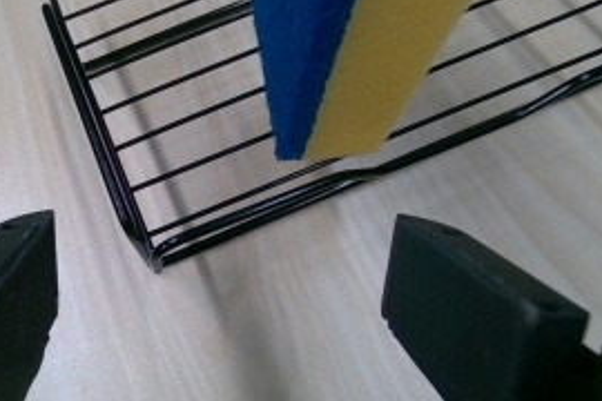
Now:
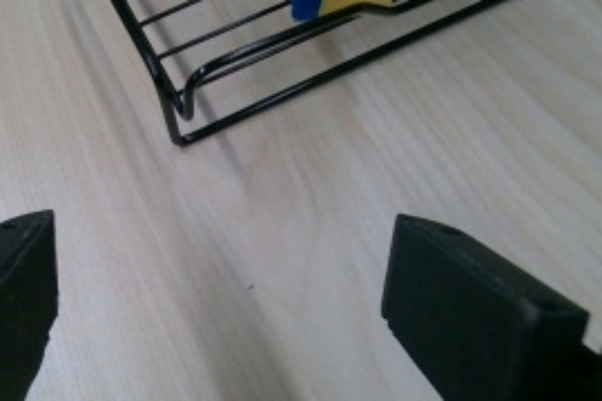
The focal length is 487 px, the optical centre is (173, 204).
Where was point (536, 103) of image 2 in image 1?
[534, 246]
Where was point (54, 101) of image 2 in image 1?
[32, 203]
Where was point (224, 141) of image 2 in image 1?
[202, 265]
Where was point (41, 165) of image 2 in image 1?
hidden
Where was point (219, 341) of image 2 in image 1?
out of view
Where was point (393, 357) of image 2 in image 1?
out of view
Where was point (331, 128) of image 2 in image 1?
[315, 258]
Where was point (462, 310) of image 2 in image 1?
on the gripper
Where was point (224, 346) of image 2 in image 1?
out of view
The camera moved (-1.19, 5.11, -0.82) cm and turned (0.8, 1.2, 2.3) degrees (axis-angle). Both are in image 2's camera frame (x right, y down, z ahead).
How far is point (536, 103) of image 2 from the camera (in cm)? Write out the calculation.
Match in image 1: (534, 246)
Lens distortion: small
Corrected for the turn = (534, 246) rotated by (-0.8, -1.2, -2.3) degrees = (520, 238)
Shift in y = 238 - 103 = 135 px
Pixels from centre = 238 - 204 = 34 px
Depth = (focal length * move down - pixels from centre * move ahead) / shift = (487 * 5.11 - 34 * (-0.82)) / 135 = (2488.57 - (-27.88)) / 135 = 2516.45 / 135 = 18.6 cm
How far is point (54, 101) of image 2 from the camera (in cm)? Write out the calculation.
Match in image 1: (32, 203)
Lens distortion: small
Corrected for the turn = (32, 203) rotated by (-0.8, -1.2, -2.3) degrees = (21, 216)
Shift in y = 216 - 101 = 115 px
Pixels from centre = 216 - 204 = 12 px
Depth = (focal length * move down - pixels from centre * move ahead) / shift = (487 * 5.11 - 12 * (-0.82)) / 115 = (2488.57 - (-9.84)) / 115 = 2498.41 / 115 = 21.7 cm
